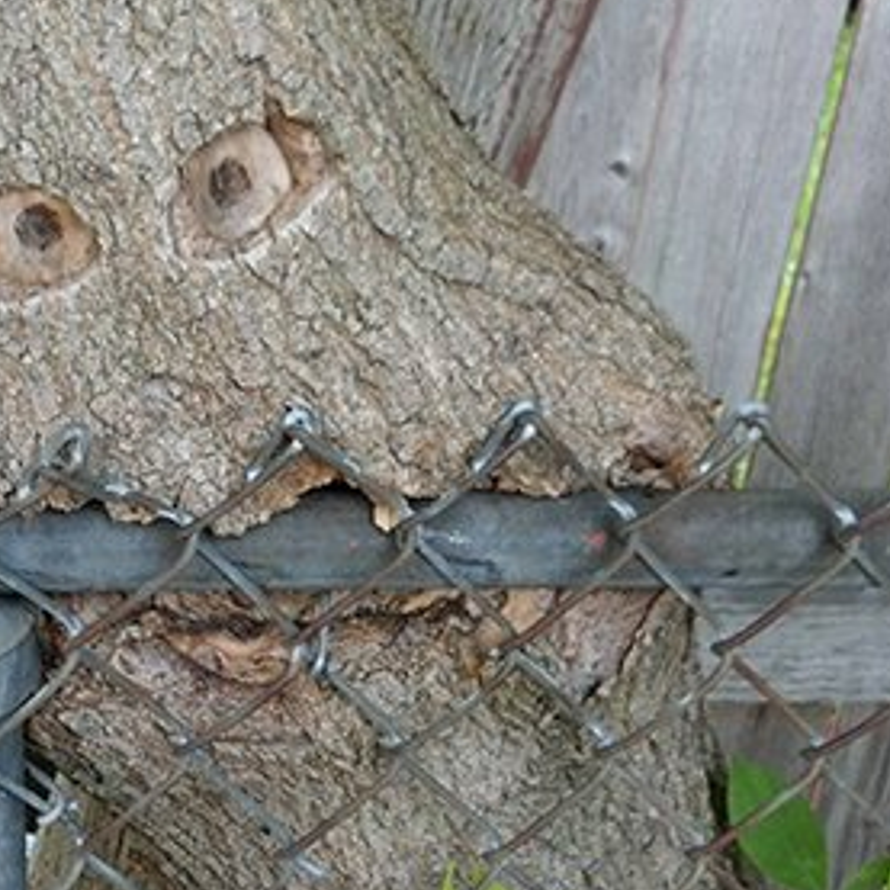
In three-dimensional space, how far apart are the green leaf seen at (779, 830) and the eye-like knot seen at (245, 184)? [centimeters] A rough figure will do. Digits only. 26
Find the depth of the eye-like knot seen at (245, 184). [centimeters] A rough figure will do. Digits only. 78
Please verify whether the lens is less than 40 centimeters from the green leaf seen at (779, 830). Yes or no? No
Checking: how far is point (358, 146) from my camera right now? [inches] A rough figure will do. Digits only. 31
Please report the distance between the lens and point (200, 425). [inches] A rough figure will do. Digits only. 31
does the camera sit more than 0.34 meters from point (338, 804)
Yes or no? Yes
